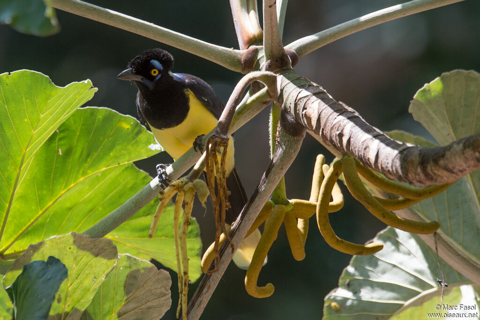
Operator: the depth at the yellow catkin @ (x=177, y=242) (cm)?
Robot: The estimated depth of the yellow catkin @ (x=177, y=242) from the camera is 74.9 centimetres.
Operator: Check the photo: how much farther is the surface at (x=238, y=5) than the tree branch @ (x=247, y=218) (cm)?
Robot: Relative to the tree branch @ (x=247, y=218), the surface at (x=238, y=5) is further back by 24.1 centimetres.
Operator: Would you say the green stem @ (x=281, y=185) is behind the blurred leaf @ (x=390, y=279), depth-wise, from the camera's view? Return a boolean.
Robot: false
Operator: What's the z-distance of the surface at (x=71, y=221) from the camera (cm)?
Robot: The distance from the camera to the surface at (x=71, y=221) comes out to 105.3 centimetres.
Operator: Could you tell me how far apart the green stem @ (x=281, y=185) and the tree branch @ (x=247, y=218) really are (cm)?
Robot: The distance separating the green stem @ (x=281, y=185) and the tree branch @ (x=247, y=218) is roughly 8.6 centimetres.
